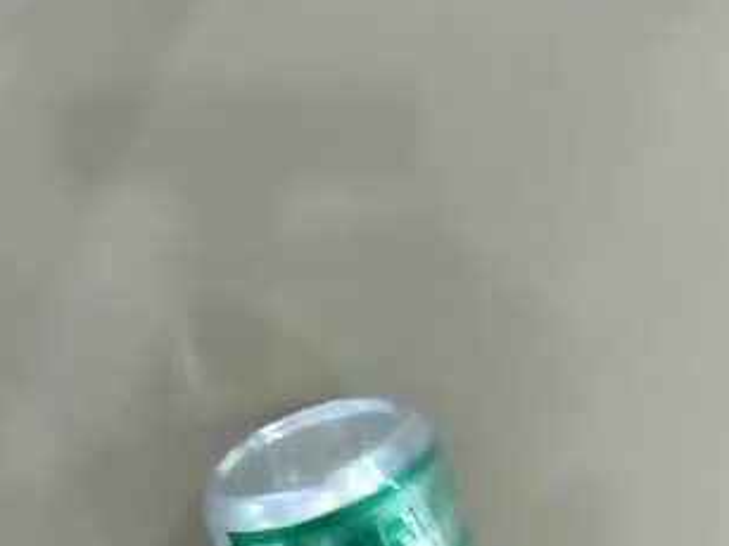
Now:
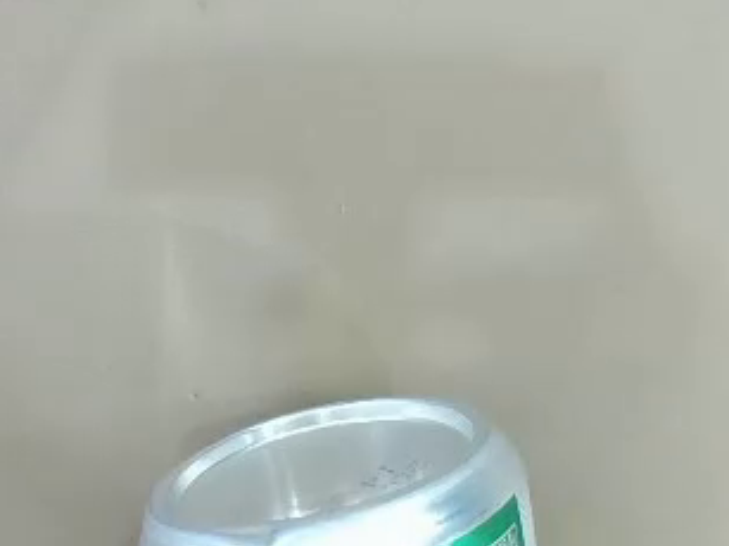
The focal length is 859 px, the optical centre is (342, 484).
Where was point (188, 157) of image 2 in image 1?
[181, 265]
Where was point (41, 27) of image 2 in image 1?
[69, 181]
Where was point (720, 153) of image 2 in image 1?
[537, 215]
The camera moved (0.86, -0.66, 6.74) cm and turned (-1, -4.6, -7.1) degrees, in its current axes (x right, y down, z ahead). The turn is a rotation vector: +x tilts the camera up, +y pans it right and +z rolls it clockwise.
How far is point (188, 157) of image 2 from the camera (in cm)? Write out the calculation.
Same point in image 1: (181, 265)
Lens distortion: too large to triangulate
Depth by eye ≈ 12.4 cm
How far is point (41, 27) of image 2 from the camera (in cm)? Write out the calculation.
Same point in image 1: (69, 181)
Lens distortion: too large to triangulate
Depth by eye ≈ 11.5 cm
